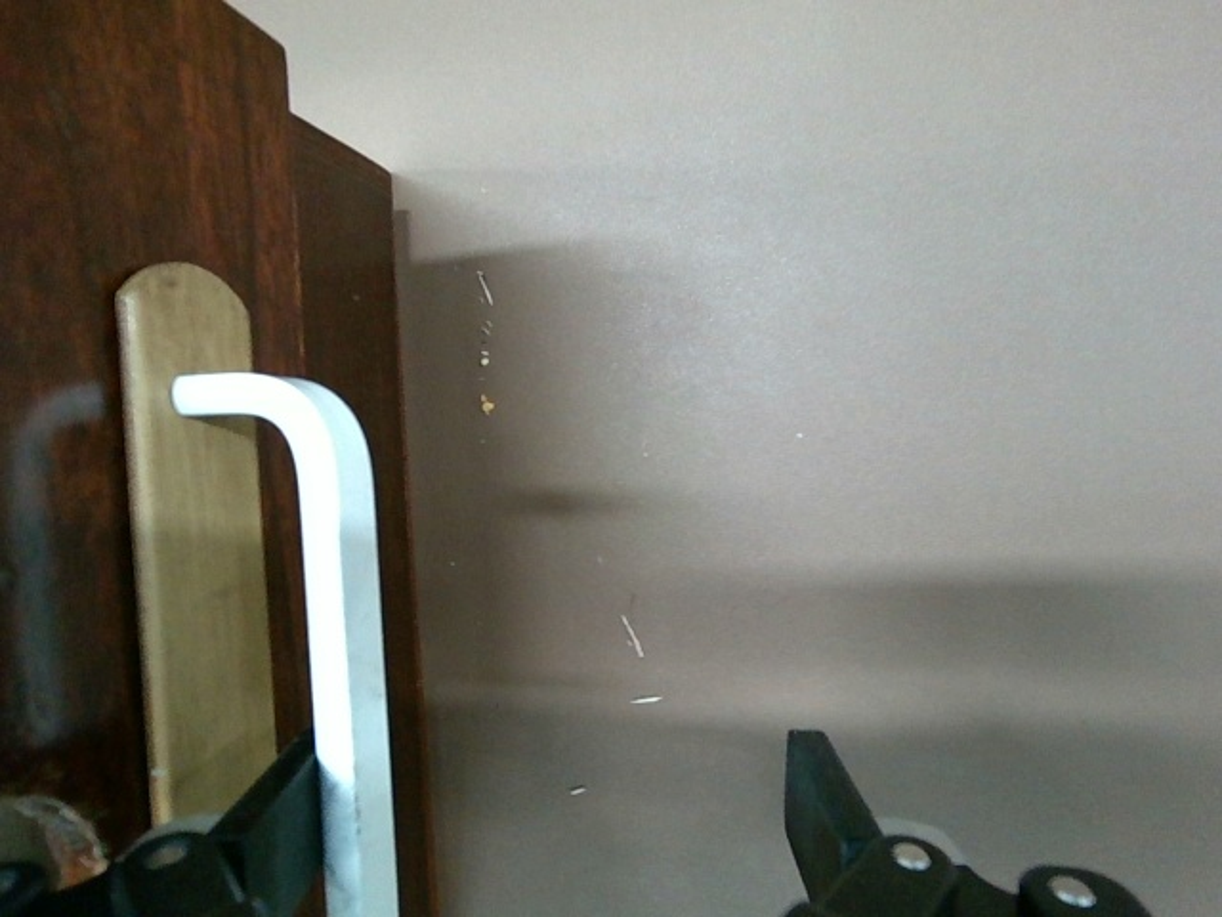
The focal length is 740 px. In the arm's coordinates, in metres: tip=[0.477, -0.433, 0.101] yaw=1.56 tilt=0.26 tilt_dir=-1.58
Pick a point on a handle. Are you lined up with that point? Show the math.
Handle: pixel (308, 411)
Spot straight below the gripper: (667, 610)
Gap right in the image ≈ -0.034 m
Gap up in the image ≈ 0.076 m
Image right, in the arm's axes = (cos(yaw), sin(yaw)) = (cos(1.56), sin(1.56)) = (0.011, 1.000)
Image up, in the arm's axes = (-sin(yaw), cos(yaw)) = (-1.000, 0.011)
Move = gap right × image right + gap up × image up = -0.034 × (0.011, 1.000) + 0.076 × (-1.000, 0.011) = (-0.076, -0.033) m
Target = tip + move = (0.477, -0.433) + (-0.076, -0.033) = (0.401, -0.466) m
Length of the move = √((-0.076)² + (-0.033)²) = 0.083 m
Lined up (within 0.02 m)? 0.083 ≥ 0.02, so no
